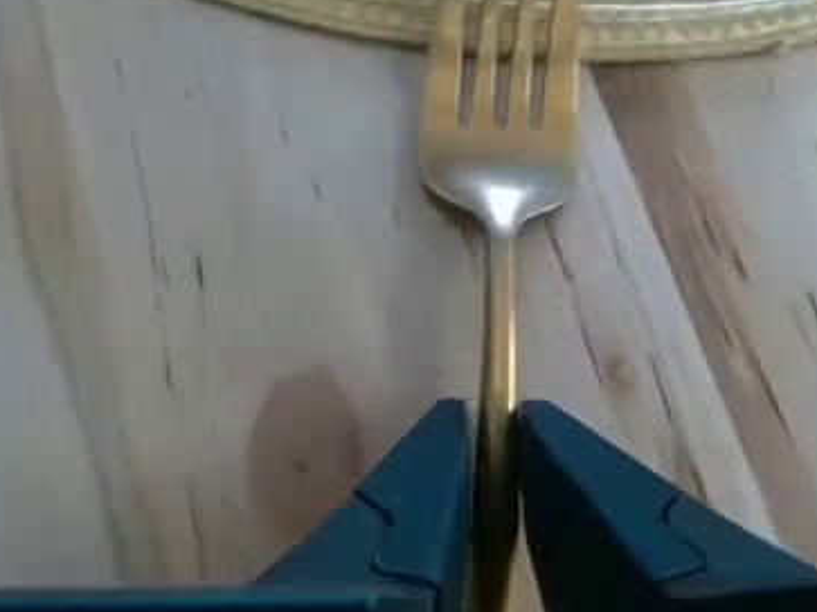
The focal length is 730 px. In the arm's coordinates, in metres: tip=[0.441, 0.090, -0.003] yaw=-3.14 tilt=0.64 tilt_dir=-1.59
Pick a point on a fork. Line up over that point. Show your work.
Fork: pixel (500, 147)
Spot straight below the gripper: (502, 428)
Gap right in the picture ~ -0.001 m
Gap up in the picture ~ 0.041 m
Picture right, in the arm's axes = (cos(yaw), sin(yaw)) = (cos(-3.14), sin(-3.14)) = (-1.000, -0.002)
Picture up, in the arm's axes = (-sin(yaw), cos(yaw)) = (0.002, -1.000)
Move = gap right * picture right + gap up * picture up = -0.001 * (-1.000, -0.002) + 0.041 * (0.002, -1.000) = (0.001, -0.041) m
New position = tip + move = (0.441, 0.090) + (0.001, -0.041) = (0.442, 0.049) m
Distance to move = sqrt(0.001**2 + (-0.041)**2) = 0.041 m
Already lined up (within 0.02 m)? 0.041 >= 0.02, so no
